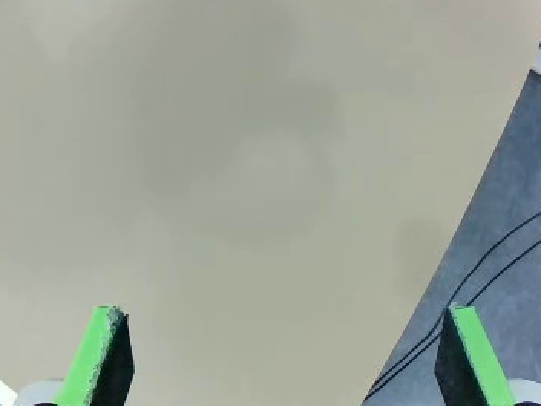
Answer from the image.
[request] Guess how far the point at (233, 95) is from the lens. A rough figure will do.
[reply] roughly 350 mm
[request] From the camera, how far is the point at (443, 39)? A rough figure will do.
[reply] roughly 338 mm
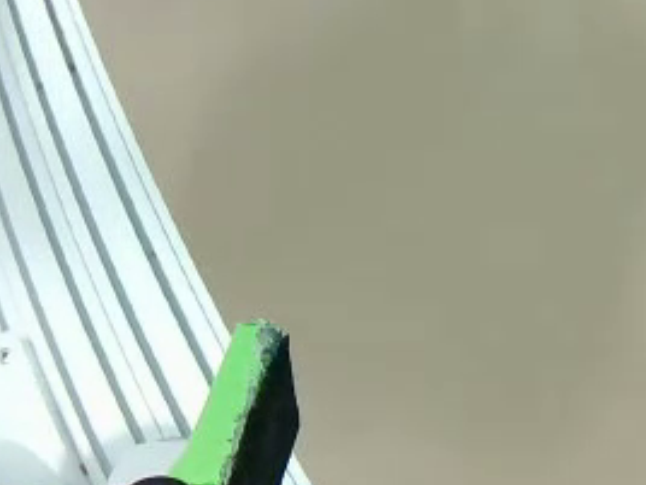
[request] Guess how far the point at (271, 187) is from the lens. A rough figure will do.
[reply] roughly 415 mm
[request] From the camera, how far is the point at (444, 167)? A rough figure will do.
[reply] roughly 401 mm
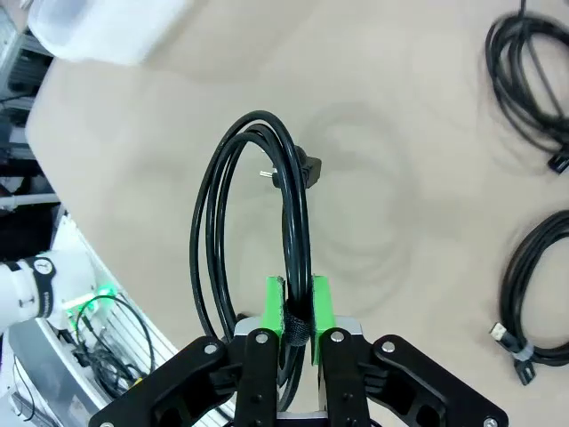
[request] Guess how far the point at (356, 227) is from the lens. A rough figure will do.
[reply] roughly 275 mm
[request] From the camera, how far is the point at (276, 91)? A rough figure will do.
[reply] roughly 291 mm
